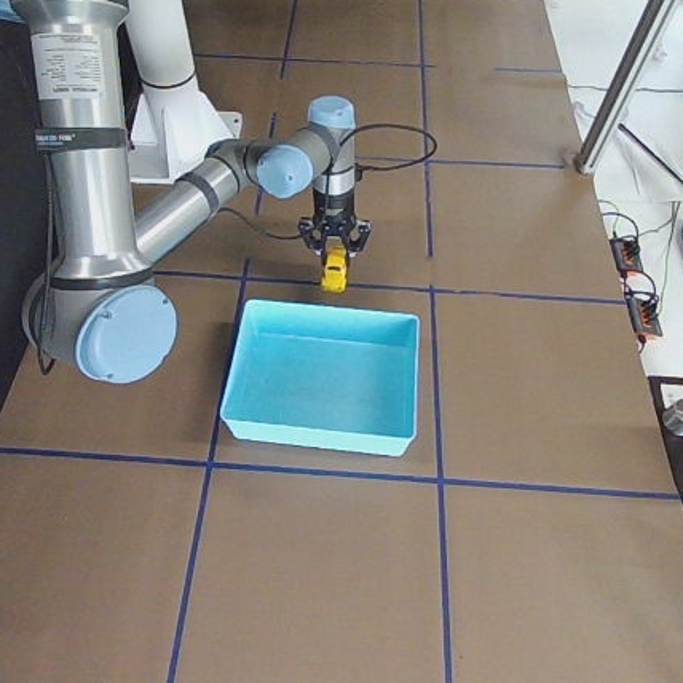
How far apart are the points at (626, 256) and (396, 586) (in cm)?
93.2
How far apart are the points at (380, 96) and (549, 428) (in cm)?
99.9
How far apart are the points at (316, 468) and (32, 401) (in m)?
0.541
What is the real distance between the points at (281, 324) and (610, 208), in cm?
92.4
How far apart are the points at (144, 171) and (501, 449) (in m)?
1.013
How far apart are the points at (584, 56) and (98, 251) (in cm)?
182.4
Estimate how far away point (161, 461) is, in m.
1.026
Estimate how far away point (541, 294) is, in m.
1.231
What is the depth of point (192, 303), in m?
1.218
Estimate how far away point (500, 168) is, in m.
1.453
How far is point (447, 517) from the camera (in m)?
0.972
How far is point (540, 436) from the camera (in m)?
1.056
